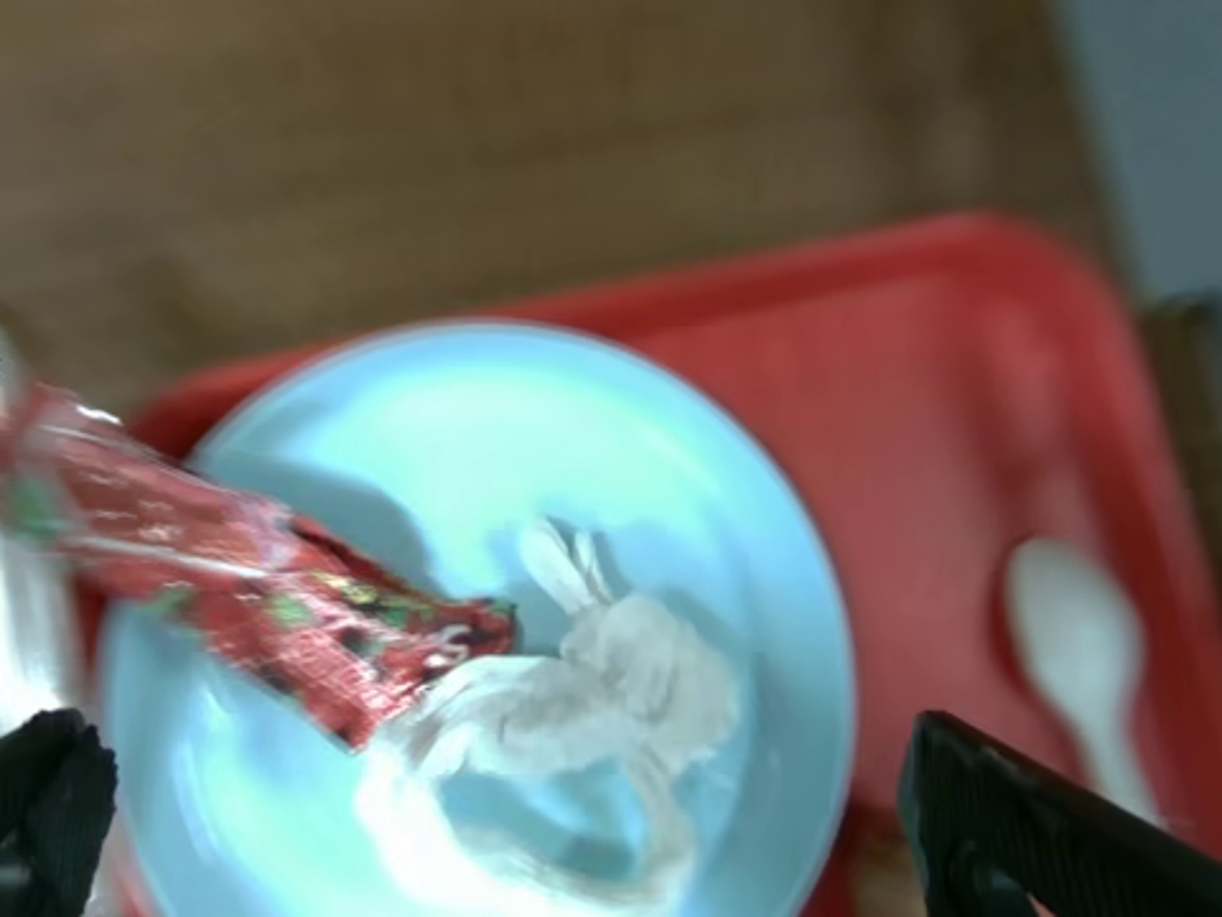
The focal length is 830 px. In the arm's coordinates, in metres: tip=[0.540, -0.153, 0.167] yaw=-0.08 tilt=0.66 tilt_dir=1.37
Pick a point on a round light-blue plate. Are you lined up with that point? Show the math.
Round light-blue plate: pixel (456, 431)
Spot straight below the gripper: (451, 677)
Error right in the image ≈ 0.000 m
Error up in the image ≈ 0.075 m
Image right, in the arm's axes = (cos(yaw), sin(yaw)) = (cos(-0.08), sin(-0.08)) = (0.997, -0.080)
Image up, in the arm's axes = (-sin(yaw), cos(yaw)) = (0.080, 0.997)
Move = error right * image right + error up * image up = 0.000 * (0.997, -0.080) + 0.075 * (0.080, 0.997) = (0.006, 0.075) m
New position = tip + move = (0.540, -0.153) + (0.006, 0.075) = (0.546, -0.078) m
Length of the move = sqrt(0.006^2 + 0.075^2) = 0.075 m
Lined up (within 0.02 m)? 0.075 >= 0.02, so no
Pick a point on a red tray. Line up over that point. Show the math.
Red tray: pixel (915, 352)
Spot straight below the gripper: (451, 677)
Error right in the image ≈ 0.160 m
Error up in the image ≈ 0.111 m
Image right, in the arm's axes = (cos(yaw), sin(yaw)) = (cos(-0.08), sin(-0.08)) = (0.997, -0.080)
Image up, in the arm's axes = (-sin(yaw), cos(yaw)) = (0.080, 0.997)
Move = error right * image right + error up * image up = 0.160 * (0.997, -0.080) + 0.111 * (0.080, 0.997) = (0.168, 0.098) m
New position = tip + move = (0.540, -0.153) + (0.168, 0.098) = (0.708, -0.055) m
Length of the move = sqrt(0.168^2 + 0.098^2) = 0.194 m
Already lined up (within 0.02 m)? 0.194 >= 0.02, so no
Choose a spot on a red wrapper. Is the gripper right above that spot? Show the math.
Red wrapper: pixel (189, 546)
Spot straight below the gripper: (451, 677)
Error right in the image ≈ -0.071 m
Error up in the image ≈ 0.034 m
Image right, in the arm's axes = (cos(yaw), sin(yaw)) = (cos(-0.08), sin(-0.08)) = (0.997, -0.080)
Image up, in the arm's axes = (-sin(yaw), cos(yaw)) = (0.080, 0.997)
Move = error right * image right + error up * image up = -0.071 * (0.997, -0.080) + 0.034 * (0.080, 0.997) = (-0.068, 0.040) m
New position = tip + move = (0.540, -0.153) + (-0.068, 0.040) = (0.472, -0.113) m
Length of the move = sqrt((-0.068)^2 + 0.040^2) = 0.079 m
Lined up (within 0.02 m)? 0.079 >= 0.02, so no
